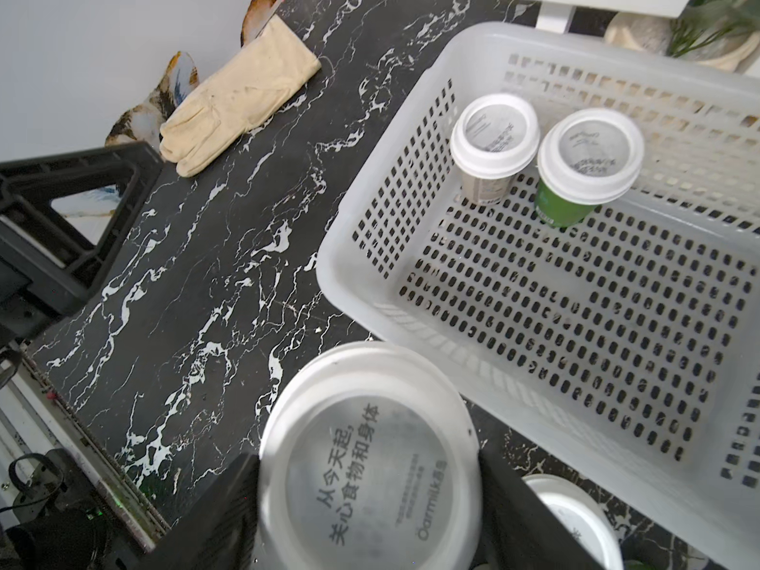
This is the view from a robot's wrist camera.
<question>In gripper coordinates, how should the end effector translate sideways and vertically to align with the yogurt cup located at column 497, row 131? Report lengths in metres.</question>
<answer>0.109 right and 0.072 up</answer>
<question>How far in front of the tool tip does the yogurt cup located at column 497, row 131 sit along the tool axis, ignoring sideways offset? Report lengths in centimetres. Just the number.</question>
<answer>24.4</answer>
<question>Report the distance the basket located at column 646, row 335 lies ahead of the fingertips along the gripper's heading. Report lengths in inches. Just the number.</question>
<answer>6.6</answer>
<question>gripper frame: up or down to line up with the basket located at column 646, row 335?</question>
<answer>down</answer>
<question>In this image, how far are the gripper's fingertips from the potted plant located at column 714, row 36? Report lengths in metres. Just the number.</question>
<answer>0.376</answer>
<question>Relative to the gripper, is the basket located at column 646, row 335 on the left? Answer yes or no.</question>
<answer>no</answer>
